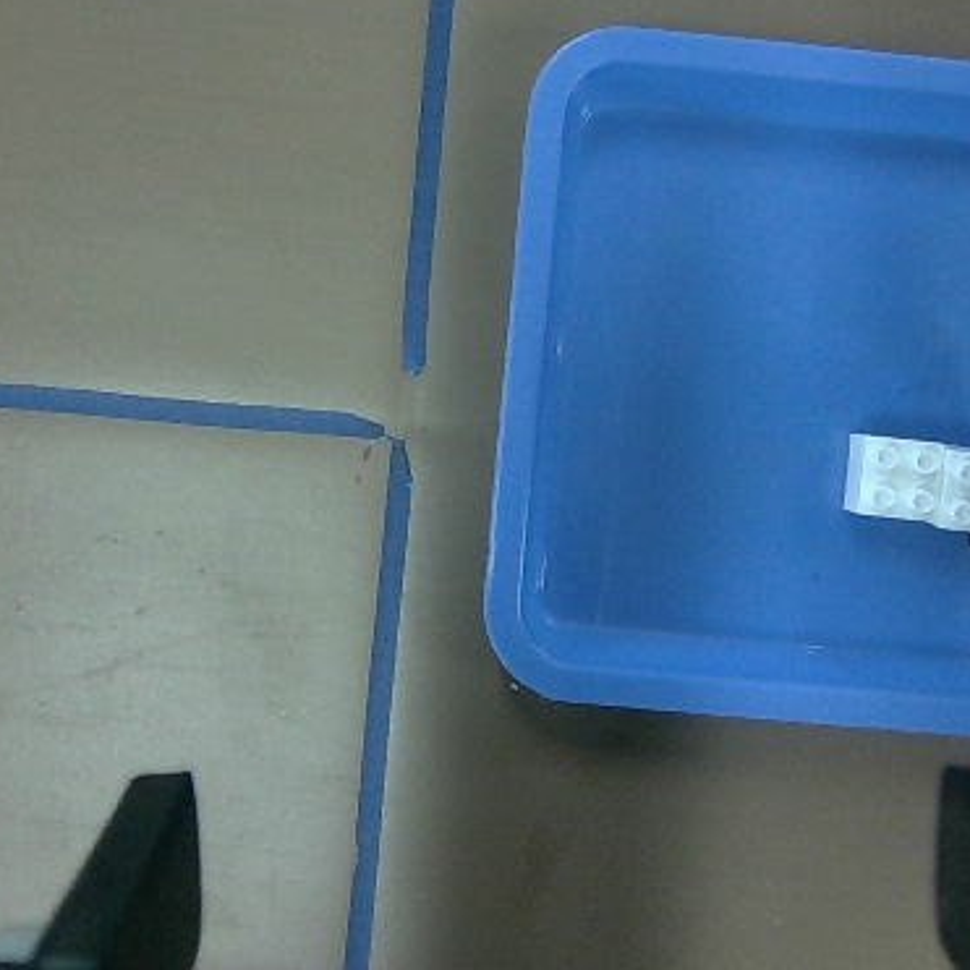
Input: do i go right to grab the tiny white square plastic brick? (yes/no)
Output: Yes
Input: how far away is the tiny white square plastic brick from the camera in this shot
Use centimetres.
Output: The camera is 48.8 centimeters from the tiny white square plastic brick.
